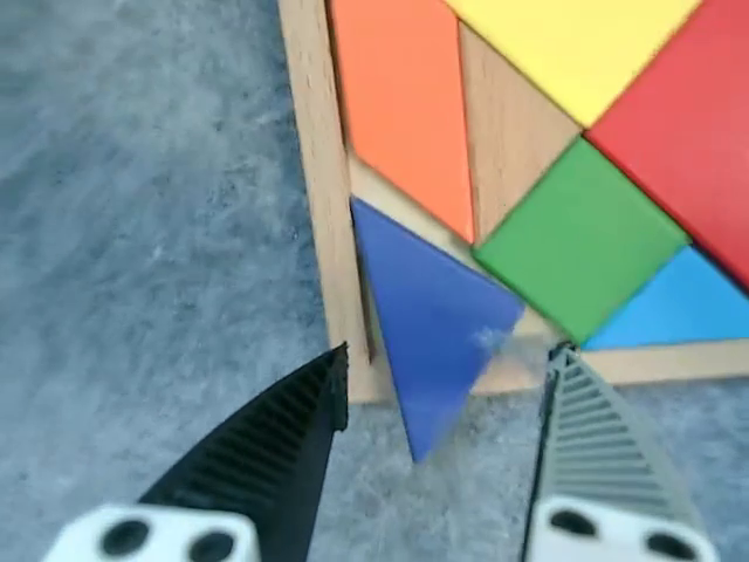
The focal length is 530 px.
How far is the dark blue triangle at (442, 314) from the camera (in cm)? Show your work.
Actual size ≈ 3.4 cm
Edge pixels: (381, 330), (516, 296)
Apparent size = √((516 - 381)² + (330 - 296)²) = 139 px
Depth = focal length · actual size / apparent size = 530 · 3.4 / 139 = 13.0 cm
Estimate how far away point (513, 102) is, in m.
0.11
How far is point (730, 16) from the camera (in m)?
0.11
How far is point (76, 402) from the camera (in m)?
0.15
